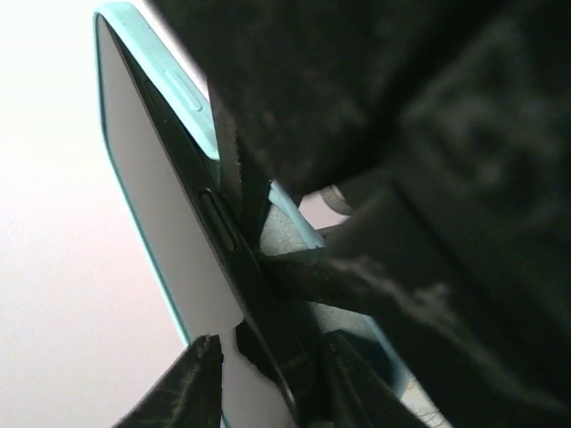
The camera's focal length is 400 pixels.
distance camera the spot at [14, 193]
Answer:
Somewhere near 36.5 cm.
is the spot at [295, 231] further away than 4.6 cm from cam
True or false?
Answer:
true
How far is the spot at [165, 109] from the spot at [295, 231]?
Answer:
Estimated: 5.1 cm.
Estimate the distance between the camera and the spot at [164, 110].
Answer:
The camera is 10.8 cm from the spot at [164, 110].
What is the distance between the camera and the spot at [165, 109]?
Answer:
Depth: 10.8 cm.
